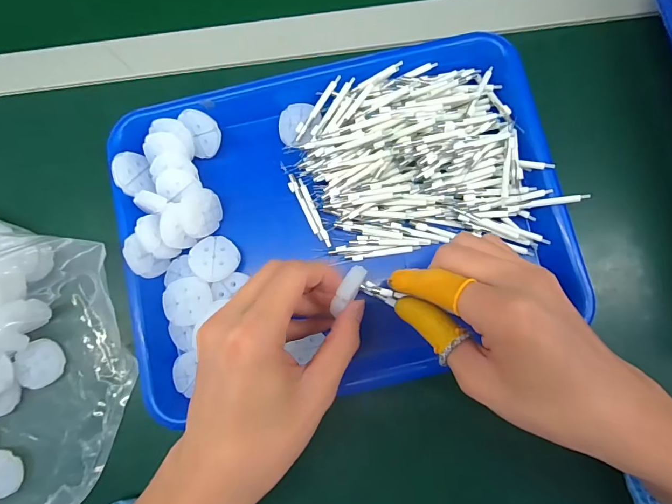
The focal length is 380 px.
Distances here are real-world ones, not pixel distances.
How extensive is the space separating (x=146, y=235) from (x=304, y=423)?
17.9 cm

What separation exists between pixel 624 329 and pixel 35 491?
478mm

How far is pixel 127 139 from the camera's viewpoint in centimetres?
29.9

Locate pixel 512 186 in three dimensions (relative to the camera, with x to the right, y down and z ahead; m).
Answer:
(0.129, -0.048, 0.274)

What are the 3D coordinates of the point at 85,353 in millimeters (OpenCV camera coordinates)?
(-200, 82, 307)

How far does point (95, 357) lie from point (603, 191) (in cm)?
43.2

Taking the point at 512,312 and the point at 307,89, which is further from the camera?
the point at 307,89

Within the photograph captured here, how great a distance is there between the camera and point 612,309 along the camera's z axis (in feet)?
0.953

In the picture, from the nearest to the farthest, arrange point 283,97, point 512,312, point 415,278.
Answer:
point 512,312 < point 415,278 < point 283,97

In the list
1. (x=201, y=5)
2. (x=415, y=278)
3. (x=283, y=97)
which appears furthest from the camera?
(x=201, y=5)

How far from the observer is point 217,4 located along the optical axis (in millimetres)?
698

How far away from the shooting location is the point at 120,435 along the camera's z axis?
300 millimetres

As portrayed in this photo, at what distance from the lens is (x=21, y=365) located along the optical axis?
302 millimetres

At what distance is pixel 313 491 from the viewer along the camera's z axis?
273mm

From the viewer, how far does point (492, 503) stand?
289 mm

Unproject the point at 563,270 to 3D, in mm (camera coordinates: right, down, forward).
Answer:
(170, 14, 277)

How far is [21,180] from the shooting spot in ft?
1.205

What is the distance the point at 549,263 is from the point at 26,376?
0.417m

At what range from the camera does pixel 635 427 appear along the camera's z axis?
0.583 ft

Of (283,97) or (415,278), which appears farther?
(283,97)

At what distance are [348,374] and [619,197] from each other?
260 millimetres
